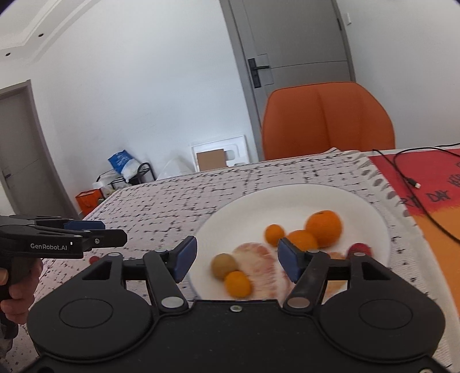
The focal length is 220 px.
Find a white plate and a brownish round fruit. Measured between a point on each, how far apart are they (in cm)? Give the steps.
White plate: pixel (287, 198), depth: about 28.0 cm
Brownish round fruit: pixel (223, 266), depth: about 19.8 cm
Gap in the image plane: about 10.2 cm
Depth gap = 28.0 - 19.8 = 8.2 cm
Total distance = sqrt(gap in the image plane^2 + depth gap^2) = sqrt(10.2^2 + 8.2^2) = 13.1 cm
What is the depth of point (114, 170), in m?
1.936
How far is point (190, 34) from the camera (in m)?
1.340
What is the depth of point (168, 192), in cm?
47.2
